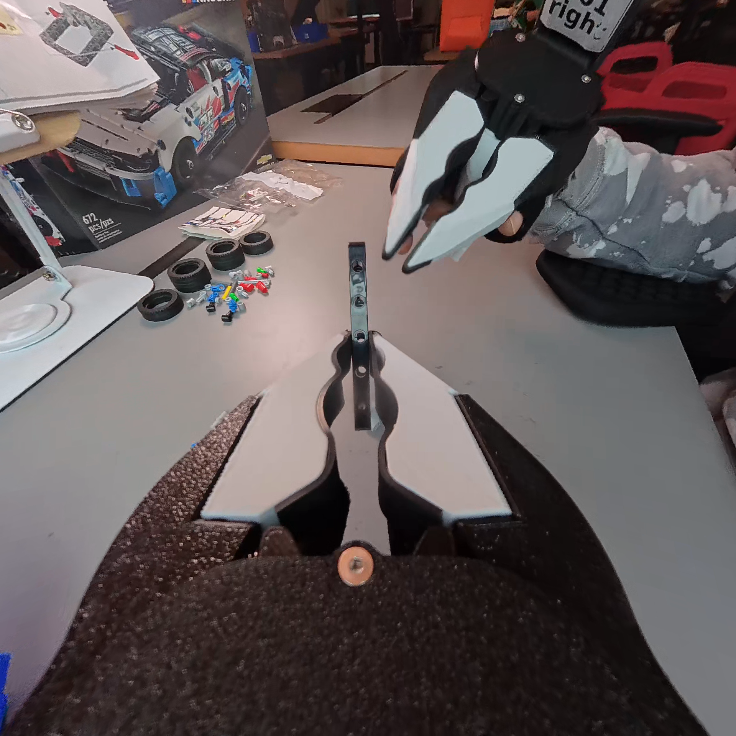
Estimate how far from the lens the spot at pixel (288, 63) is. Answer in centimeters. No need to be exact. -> Its depth is about 269 centimeters.
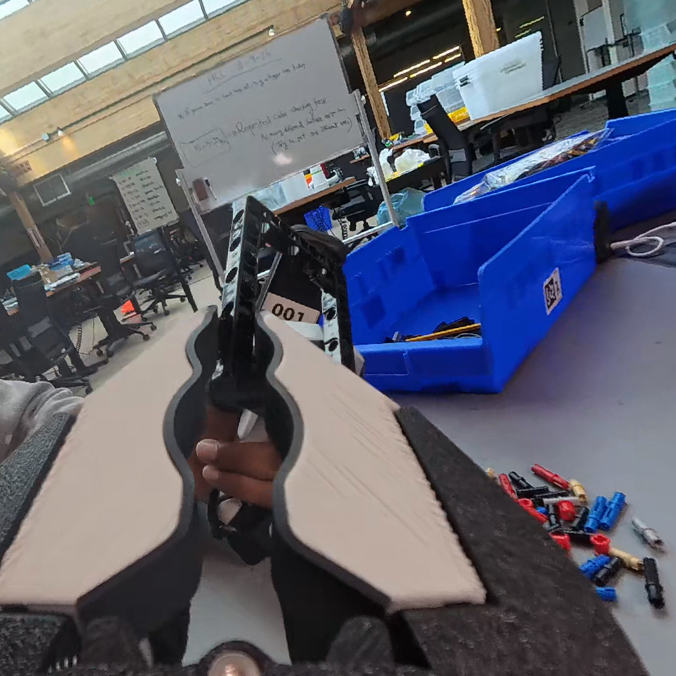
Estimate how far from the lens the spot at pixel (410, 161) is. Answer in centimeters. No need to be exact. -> Its depth is about 295 centimeters.
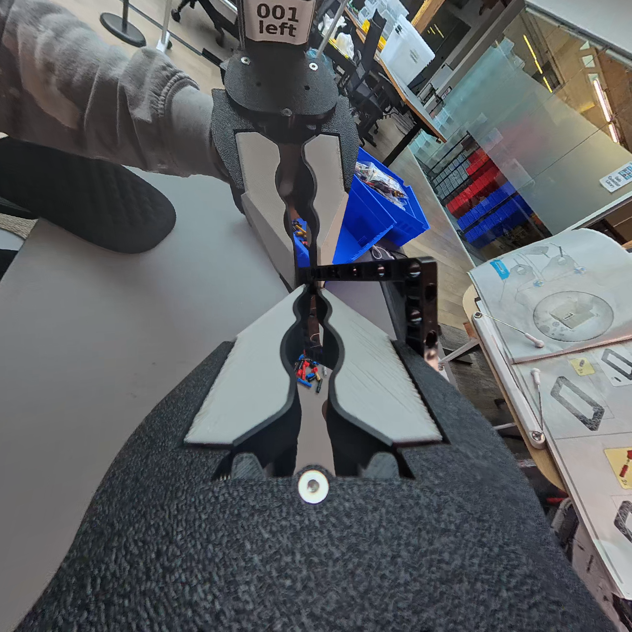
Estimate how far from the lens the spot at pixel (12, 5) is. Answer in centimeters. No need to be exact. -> Its depth is about 20 centimeters.
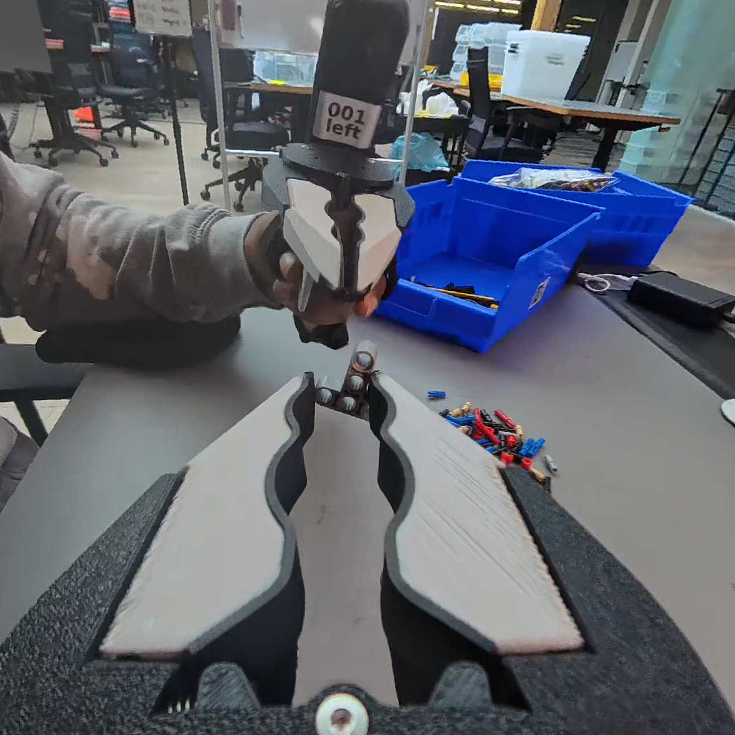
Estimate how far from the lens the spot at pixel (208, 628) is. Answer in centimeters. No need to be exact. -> Its depth is about 6 centimeters.
